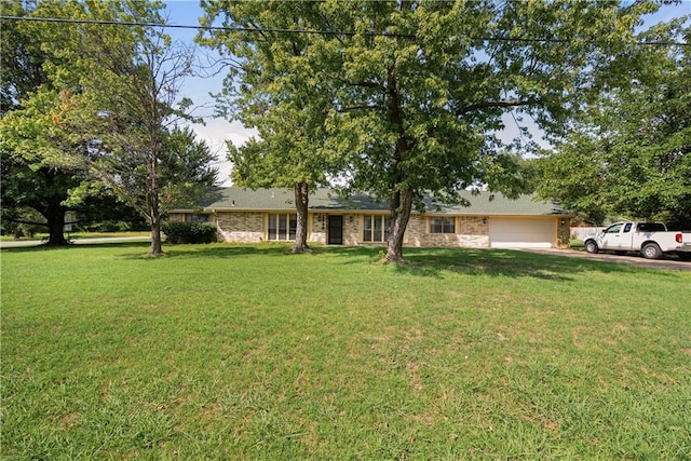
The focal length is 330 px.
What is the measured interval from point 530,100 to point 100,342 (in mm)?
10080

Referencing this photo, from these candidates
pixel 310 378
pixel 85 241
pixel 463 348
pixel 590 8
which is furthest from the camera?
pixel 85 241

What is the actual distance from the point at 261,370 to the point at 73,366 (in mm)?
1973

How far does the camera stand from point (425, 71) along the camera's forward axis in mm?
7758

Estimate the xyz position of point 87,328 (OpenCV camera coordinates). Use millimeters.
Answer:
(-3437, 1312, 4441)

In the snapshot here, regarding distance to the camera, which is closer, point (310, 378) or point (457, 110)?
point (310, 378)

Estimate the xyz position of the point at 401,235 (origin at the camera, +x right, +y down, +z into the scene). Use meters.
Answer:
(1.79, 0.17, 10.72)

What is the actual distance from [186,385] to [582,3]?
31.9 feet

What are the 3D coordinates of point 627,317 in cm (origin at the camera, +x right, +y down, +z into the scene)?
(444, 137, 523)

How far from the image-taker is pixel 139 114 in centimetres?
1209

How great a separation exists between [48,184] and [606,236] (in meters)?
28.9

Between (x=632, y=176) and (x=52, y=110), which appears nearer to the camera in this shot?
(x=52, y=110)

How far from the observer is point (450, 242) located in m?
20.1

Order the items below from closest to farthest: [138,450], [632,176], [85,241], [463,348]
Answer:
[138,450]
[463,348]
[632,176]
[85,241]

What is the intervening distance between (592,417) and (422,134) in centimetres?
592

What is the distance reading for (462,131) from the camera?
306 inches

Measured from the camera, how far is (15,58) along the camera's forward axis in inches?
679

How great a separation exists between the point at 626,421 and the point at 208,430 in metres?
3.56

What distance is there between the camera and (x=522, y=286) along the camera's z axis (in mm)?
7336

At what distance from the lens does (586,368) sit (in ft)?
12.1

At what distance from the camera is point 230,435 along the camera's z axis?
8.73 feet

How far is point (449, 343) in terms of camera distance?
4.25 metres

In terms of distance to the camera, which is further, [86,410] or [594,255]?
[594,255]
